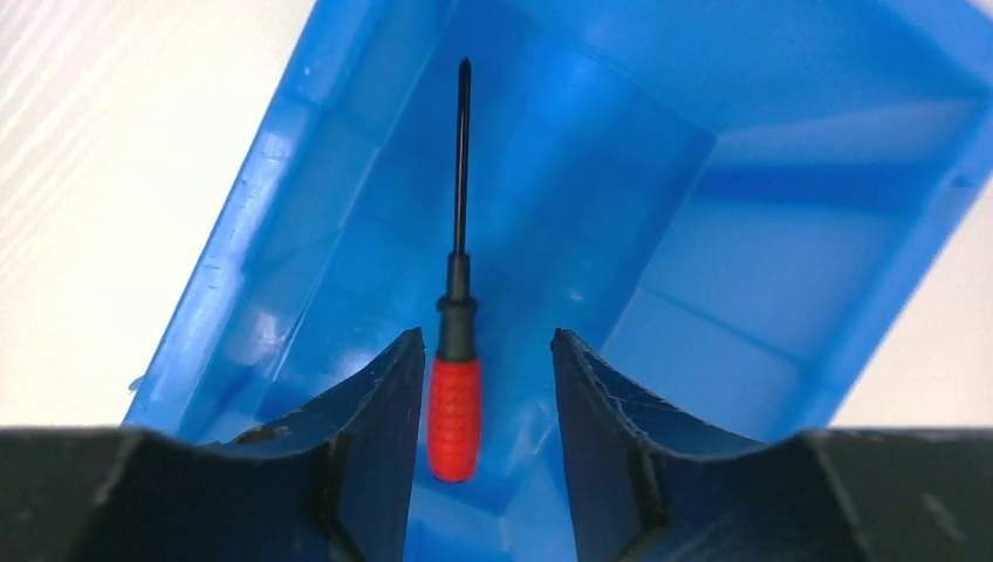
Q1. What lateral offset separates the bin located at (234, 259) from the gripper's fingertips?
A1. 5 centimetres left.

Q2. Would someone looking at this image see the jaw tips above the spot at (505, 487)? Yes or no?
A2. Yes.

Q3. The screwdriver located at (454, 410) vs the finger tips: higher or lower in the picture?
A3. Lower.

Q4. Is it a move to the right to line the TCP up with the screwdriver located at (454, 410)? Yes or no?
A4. No.

